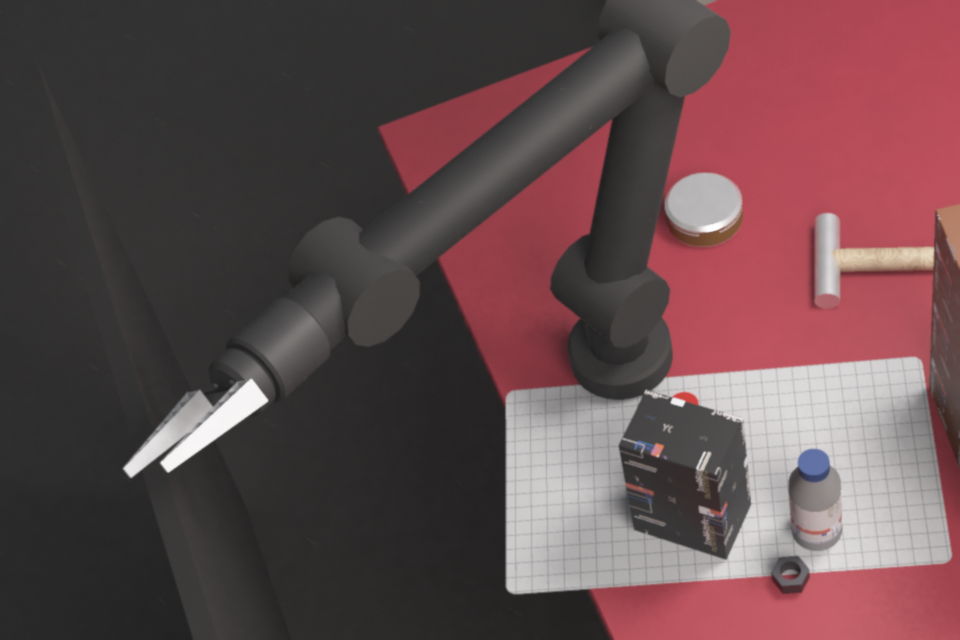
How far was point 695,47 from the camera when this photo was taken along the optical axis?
183.6cm

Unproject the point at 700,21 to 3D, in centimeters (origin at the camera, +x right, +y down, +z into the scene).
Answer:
(19.8, -26.9, 181.8)

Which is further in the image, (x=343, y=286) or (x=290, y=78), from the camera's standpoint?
(x=290, y=78)

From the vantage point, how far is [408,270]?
1824 mm

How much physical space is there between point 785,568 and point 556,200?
549 mm

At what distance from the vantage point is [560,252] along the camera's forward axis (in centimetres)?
226.3

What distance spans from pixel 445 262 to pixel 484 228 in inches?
2.47

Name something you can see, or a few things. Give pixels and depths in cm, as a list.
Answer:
- nut (786, 566): 197.2 cm
- bottle (815, 501): 191.6 cm

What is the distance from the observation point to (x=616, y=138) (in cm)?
192.5

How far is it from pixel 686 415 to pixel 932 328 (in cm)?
27.4

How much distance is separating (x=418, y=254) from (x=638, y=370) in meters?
0.369

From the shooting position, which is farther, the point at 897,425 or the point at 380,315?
the point at 897,425

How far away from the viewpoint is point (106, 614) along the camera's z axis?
9.314 ft

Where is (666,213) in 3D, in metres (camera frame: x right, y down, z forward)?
(0.206, -0.118, 2.234)

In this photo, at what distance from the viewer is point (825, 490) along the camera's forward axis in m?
1.912

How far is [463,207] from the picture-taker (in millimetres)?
1831

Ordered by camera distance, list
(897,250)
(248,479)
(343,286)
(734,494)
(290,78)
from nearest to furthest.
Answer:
(343,286) → (734,494) → (897,250) → (248,479) → (290,78)

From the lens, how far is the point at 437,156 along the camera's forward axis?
237.8 centimetres
